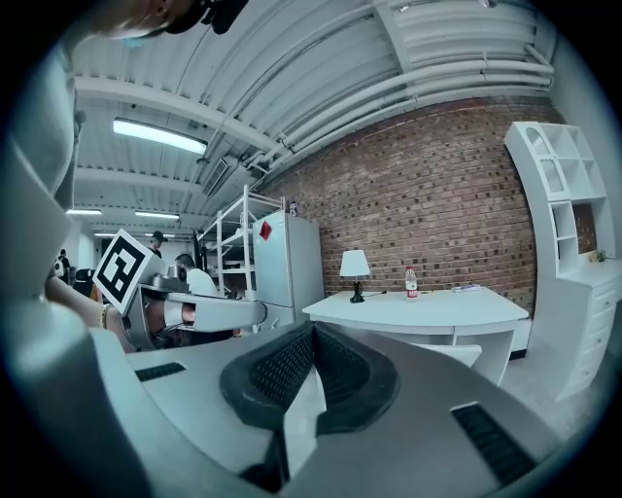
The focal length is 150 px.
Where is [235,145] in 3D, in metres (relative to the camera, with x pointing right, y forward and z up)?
(-1.230, 1.842, 1.646)

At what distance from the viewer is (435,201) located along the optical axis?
1.00 metres

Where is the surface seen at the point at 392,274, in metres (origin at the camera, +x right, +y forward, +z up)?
(0.713, 1.241, -0.223)

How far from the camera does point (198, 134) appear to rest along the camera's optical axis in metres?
1.41

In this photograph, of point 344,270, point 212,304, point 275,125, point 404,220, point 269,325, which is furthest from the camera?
point 275,125

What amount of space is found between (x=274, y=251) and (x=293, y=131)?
1795 millimetres

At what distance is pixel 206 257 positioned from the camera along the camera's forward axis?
2.46 metres

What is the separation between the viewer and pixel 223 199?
9.508 ft

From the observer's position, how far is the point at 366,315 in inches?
28.90

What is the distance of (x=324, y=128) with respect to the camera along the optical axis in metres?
1.37

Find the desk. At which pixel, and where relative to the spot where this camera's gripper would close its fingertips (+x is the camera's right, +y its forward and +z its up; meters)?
(428,309), offset (0.618, 0.532, -0.266)

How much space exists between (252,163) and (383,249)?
2144mm

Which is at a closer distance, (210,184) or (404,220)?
(404,220)

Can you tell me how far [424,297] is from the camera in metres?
0.83

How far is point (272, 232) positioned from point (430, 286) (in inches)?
57.73

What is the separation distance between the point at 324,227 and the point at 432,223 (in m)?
1.11

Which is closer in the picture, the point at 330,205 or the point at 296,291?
the point at 296,291

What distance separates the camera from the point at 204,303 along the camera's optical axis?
11.1 cm
